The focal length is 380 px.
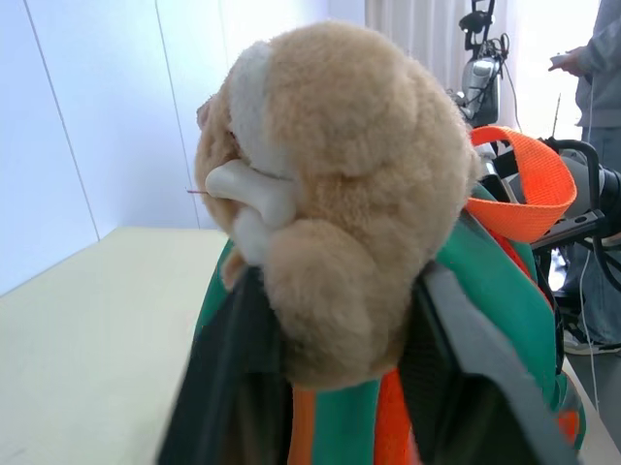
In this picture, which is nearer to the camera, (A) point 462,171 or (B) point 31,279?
(A) point 462,171

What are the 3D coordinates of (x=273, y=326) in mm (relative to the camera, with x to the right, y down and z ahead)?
(-6, 16, 66)

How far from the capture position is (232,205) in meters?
0.088

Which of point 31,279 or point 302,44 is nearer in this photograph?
point 302,44

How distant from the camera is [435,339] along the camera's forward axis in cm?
6.2

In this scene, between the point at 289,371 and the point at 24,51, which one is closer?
the point at 289,371

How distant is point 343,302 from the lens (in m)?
0.067

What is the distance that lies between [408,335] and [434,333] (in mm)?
13

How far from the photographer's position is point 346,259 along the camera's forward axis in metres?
0.068

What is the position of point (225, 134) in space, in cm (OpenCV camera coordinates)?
(-1.9, -2.3, 8.7)

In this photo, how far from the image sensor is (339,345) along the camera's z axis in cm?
6.9

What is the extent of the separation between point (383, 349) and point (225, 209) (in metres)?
0.047

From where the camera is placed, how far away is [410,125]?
71 mm

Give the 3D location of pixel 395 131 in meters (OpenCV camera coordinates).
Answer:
(0.016, -0.019, 0.070)

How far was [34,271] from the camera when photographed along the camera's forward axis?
2.057 ft

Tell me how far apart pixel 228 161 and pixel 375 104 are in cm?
3.6

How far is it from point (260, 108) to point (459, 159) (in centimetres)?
4.0

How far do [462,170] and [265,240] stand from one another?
42 mm

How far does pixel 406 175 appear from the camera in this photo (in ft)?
0.234

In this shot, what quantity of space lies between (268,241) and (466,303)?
0.130ft

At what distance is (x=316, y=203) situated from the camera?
73mm
